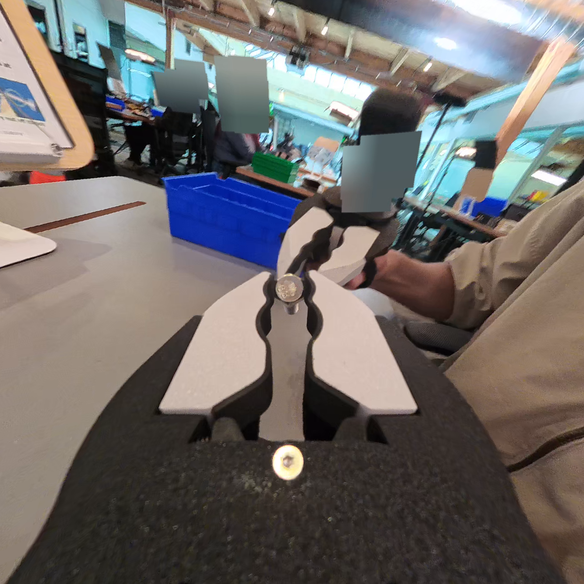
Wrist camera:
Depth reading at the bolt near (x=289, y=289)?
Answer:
~13.5 centimetres
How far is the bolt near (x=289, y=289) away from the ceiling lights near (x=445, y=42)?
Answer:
~461.7 centimetres
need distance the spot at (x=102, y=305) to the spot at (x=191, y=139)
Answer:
~402.2 centimetres
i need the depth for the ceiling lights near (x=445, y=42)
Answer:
~301.8 centimetres
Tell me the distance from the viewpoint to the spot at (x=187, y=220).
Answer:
~44.5 centimetres
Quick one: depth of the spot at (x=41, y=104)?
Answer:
~27.9 centimetres
